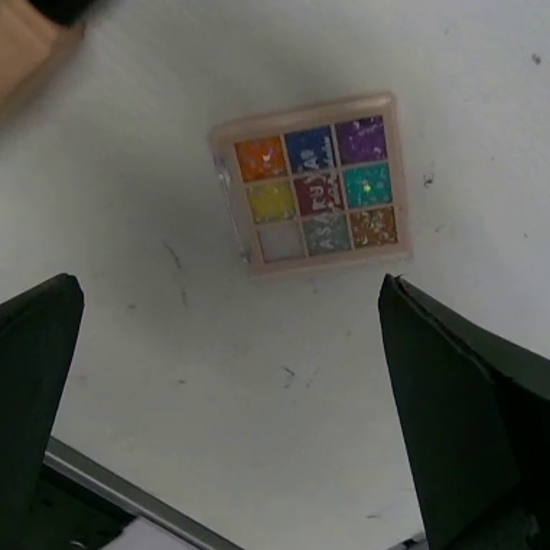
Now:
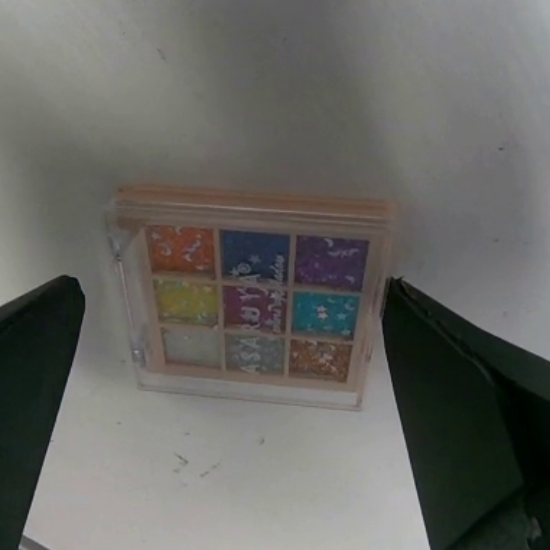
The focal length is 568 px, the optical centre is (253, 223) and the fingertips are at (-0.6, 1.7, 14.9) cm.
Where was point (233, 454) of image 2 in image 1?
[328, 353]
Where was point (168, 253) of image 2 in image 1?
[252, 164]
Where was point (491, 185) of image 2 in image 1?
[449, 59]
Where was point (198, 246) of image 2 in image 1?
[272, 152]
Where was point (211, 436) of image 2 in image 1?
[309, 336]
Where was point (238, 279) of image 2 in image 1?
[303, 172]
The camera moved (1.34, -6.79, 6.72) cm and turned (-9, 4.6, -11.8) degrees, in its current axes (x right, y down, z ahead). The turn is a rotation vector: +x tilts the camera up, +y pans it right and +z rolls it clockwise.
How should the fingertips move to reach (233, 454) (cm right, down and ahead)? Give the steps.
Match in image 1: (328, 353)
Lens distortion: small
Without the rotation = (328, 353) rotated by (9, -4.6, 11.8) degrees = (263, 269)
Shift in y = 269 − 454 = -185 px
Pixels from centre = 269 − 223 = 46 px
Depth = (focal length × move down − pixels from centre × move ahead) ÷ shift = (568 × (-6.79) − 46 × 6.72) ÷ (-185) = (-3856.72 − 309.12) ÷ (-185) = -4165.84 ÷ (-185) = 22.5 cm
Right of the camera = (x − centre x) × depth ÷ focal length = (233 − 253) × 22.5 ÷ 568 = -0.8 cm
Down from the camera = (y − centre y) × depth ÷ focal length = (454 − 223) × 22.5 ÷ 568 = 9.2 cm
Offset = (right, down, depth) − fingertips = (-0.8, 9.2, 22.5) − (-0.6, 1.7, 14.9) = (-0.2, 7.5, 7.6) cm
Is that point where the fingertips would close? no
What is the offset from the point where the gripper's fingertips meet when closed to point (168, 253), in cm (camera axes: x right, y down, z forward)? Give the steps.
Match in image 1: (252, 164)
Lens distortion: small
Without the rotation = (252, 164) rotated by (9, -4.6, 11.8) degrees = (228, 68)
Shift in y = 68 − 253 = -185 px
Pixels from centre = 68 − 223 = -155 px
Depth = (focal length × move down − pixels from centre × move ahead) ÷ shift = (568 × (-6.79) − (-155) × 6.72) ÷ (-185) = (-3856.72 − (-1041.6)) ÷ (-185) = -2815.12 ÷ (-185) = 15.2 cm
Right of the camera = (x − centre x) × depth ÷ focal length = (168 − 253) × 15.2 ÷ 568 = -2.3 cm
Down from the camera = (y − centre y) × depth ÷ focal length = (253 − 223) × 15.2 ÷ 568 = 0.8 cm
Offset = (right, down, depth) − fingertips = (-2.3, 0.8, 15.2) − (-0.6, 1.7, 14.9) = (-1.7, -0.9, 0.3) cm
Is that point where the fingertips would close? maybe
